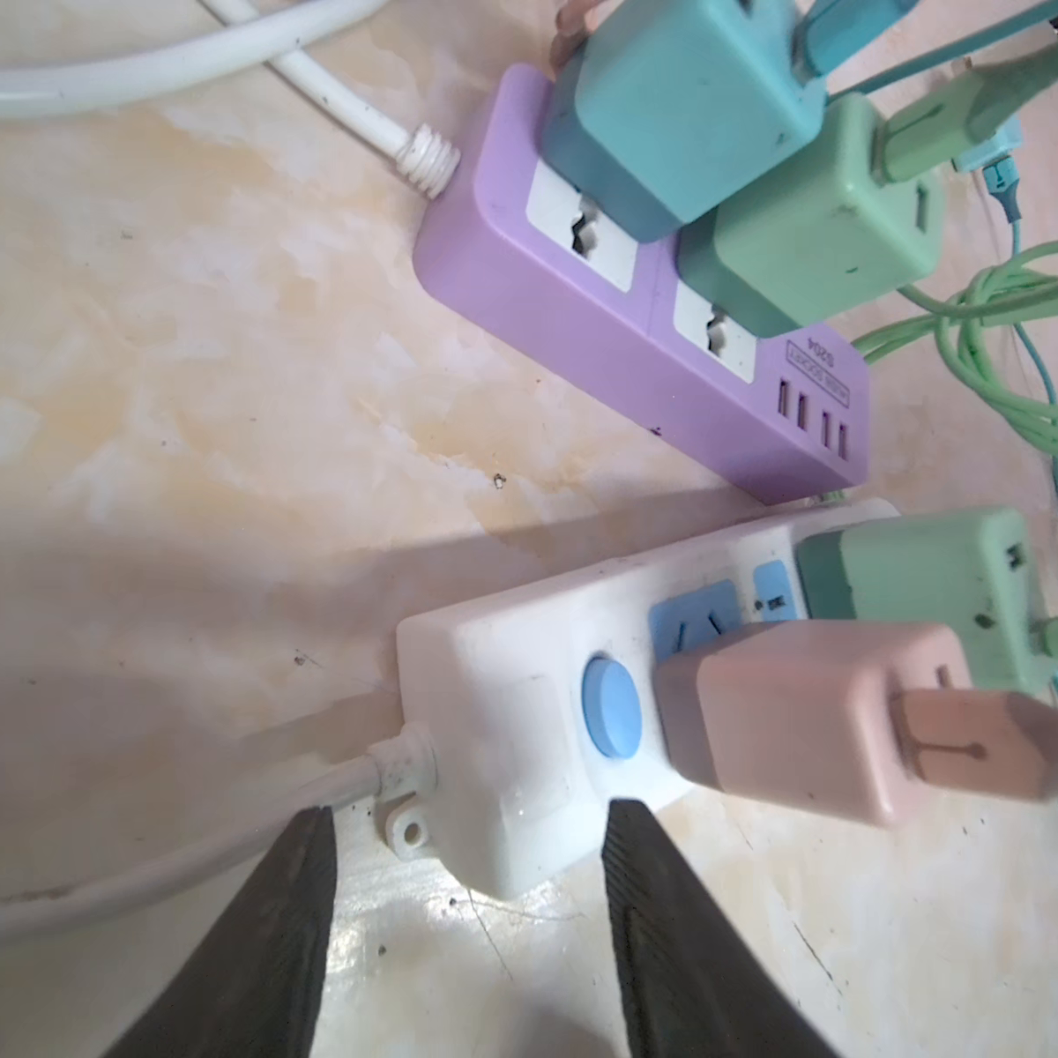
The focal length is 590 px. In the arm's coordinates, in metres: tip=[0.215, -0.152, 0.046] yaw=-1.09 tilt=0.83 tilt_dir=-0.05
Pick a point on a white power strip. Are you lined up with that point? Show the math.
White power strip: pixel (495, 659)
Going straight down, the gripper lands at: (396, 807)
Offset right in the picture ≈ 0.014 m
Offset up in the picture ≈ 0.027 m
Picture right, in the arm's axes = (cos(yaw), sin(yaw)) = (cos(-1.09), sin(-1.09)) = (0.462, -0.887)
Picture up, in the arm's axes = (-sin(yaw), cos(yaw)) = (0.887, 0.462)
Move = offset right × picture right + offset up × picture up = 0.014 × (0.462, -0.887) + 0.027 × (0.887, 0.462) = (0.030, 0.000) m
Target = tip + move = (0.215, -0.152) + (0.030, 0.000) = (0.245, -0.152) m
Length of the move = √(0.030² + 0.000²) = 0.030 m
Lined up (within 0.02 m)? 0.030 ≥ 0.02, so no
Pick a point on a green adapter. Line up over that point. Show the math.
Green adapter: pixel (924, 567)
Going straight down, the gripper lands at: (396, 807)
Offset right in the picture ≈ 0.118 m
Offset up in the picture ≈ 0.045 m
Picture right, in the arm's axes = (cos(yaw), sin(yaw)) = (cos(-1.09), sin(-1.09)) = (0.462, -0.887)
Picture up, in the arm's axes = (-sin(yaw), cos(yaw)) = (0.887, 0.462)
Move = offset right × picture right + offset up × picture up = 0.118 × (0.462, -0.887) + 0.045 × (0.887, 0.462) = (0.094, -0.084) m
Target = tip + move = (0.215, -0.152) + (0.094, -0.084) = (0.309, -0.236) m
Length of the move = √(0.094² + (-0.084)²) = 0.126 m
Already lined up (within 0.02 m)? 0.126 ≥ 0.02, so no
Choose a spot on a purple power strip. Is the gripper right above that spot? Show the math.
Purple power strip: pixel (777, 431)
Going straight down, the gripper lands at: (396, 807)
Offset right in the picture ≈ 0.111 m
Offset up in the picture ≈ 0.085 m
Picture right, in the arm's axes = (cos(yaw), sin(yaw)) = (cos(-1.09), sin(-1.09)) = (0.462, -0.887)
Picture up, in the arm's axes = (-sin(yaw), cos(yaw)) = (0.887, 0.462)
Move = offset right × picture right + offset up × picture up = 0.111 × (0.462, -0.887) + 0.085 × (0.887, 0.462) = (0.127, -0.059) m
Target = tip + move = (0.215, -0.152) + (0.127, -0.059) = (0.342, -0.211) m
Length of the move = √(0.127² + (-0.059)²) = 0.140 m
Lined up (within 0.02 m)? 0.140 ≥ 0.02, so no
